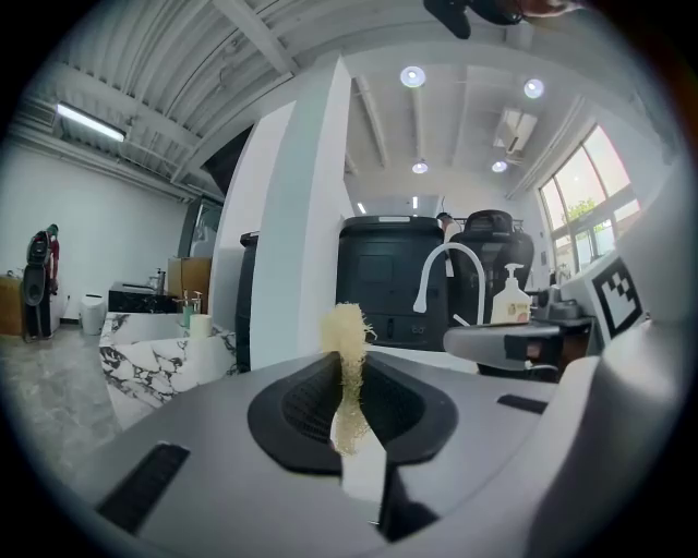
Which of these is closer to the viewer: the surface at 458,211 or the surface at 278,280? That would be the surface at 278,280.
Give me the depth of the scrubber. Depth: 0.094 m.
